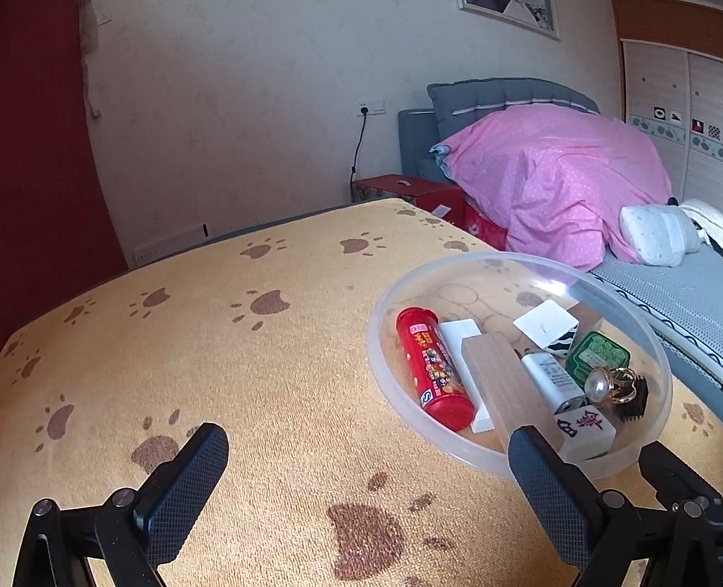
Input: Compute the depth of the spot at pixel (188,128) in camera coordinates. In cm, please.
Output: The distance between the lens and the spot at pixel (188,128) is 126.4 cm.
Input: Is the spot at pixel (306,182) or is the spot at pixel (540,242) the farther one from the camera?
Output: Of the spot at pixel (306,182) and the spot at pixel (540,242), the more remote from the camera is the spot at pixel (306,182).
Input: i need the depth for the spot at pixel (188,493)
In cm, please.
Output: The spot at pixel (188,493) sits 7.0 cm from the camera.
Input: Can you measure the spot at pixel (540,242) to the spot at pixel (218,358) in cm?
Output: The estimated distance from the spot at pixel (218,358) to the spot at pixel (540,242) is 115.2 cm.
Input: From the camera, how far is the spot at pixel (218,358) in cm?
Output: Relative to the camera, the spot at pixel (218,358) sits at a depth of 25.4 cm.
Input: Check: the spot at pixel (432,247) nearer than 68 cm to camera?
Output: Yes.
